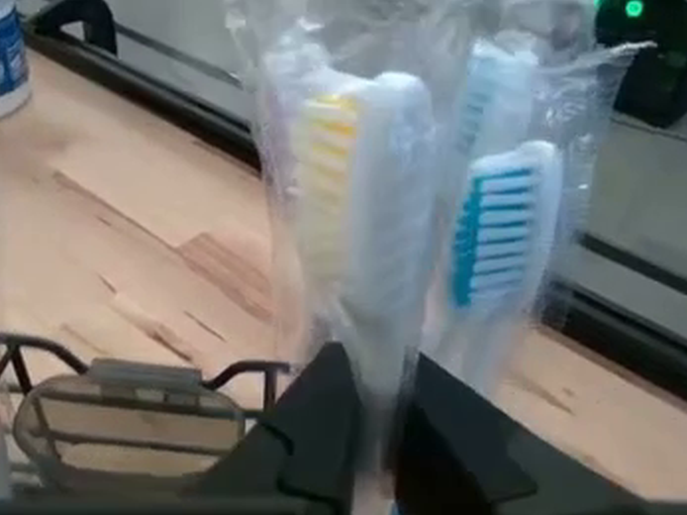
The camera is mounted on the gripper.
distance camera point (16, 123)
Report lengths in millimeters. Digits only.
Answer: 454
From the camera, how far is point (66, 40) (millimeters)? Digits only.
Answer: 540
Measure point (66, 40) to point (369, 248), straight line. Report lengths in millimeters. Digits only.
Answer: 548
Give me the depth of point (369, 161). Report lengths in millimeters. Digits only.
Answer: 82
